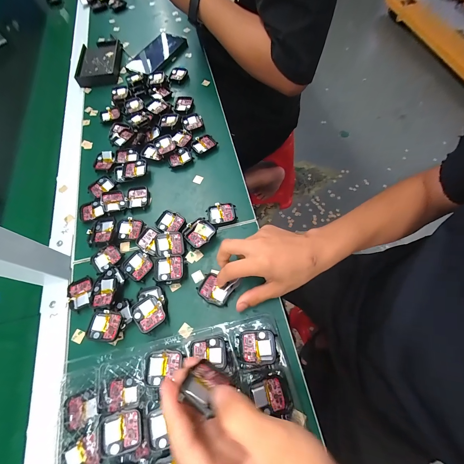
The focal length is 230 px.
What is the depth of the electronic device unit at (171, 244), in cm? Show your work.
Edges: (155, 244), (184, 244)
True span ≈ 4.4 cm
Apparent span = 184 - 155 = 29 px
Depth = focal length * true span / apparent span = 230 * 4.4 / 29 = 34.9 cm
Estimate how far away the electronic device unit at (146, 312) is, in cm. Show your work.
Edges: (135, 322), (162, 305)
True span ≈ 4.4 cm
Apparent span = sqrt((162 - 135)^2 + (322 - 305)^2) = 32 px
Depth = focal length * true span / apparent span = 230 * 4.4 / 32 = 31.6 cm
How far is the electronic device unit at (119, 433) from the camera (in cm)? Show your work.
Edges: (121, 411), (121, 454)
True span ≈ 4.8 cm
Apparent span = 454 - 411 = 43 px
Depth = focal length * true span / apparent span = 230 * 4.8 / 43 = 25.7 cm
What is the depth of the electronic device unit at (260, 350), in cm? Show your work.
Edges: (239, 349), (276, 349)
True span ≈ 4.5 cm
Apparent span = 276 - 239 = 37 px
Depth = focal length * true span / apparent span = 230 * 4.5 / 37 = 28.0 cm
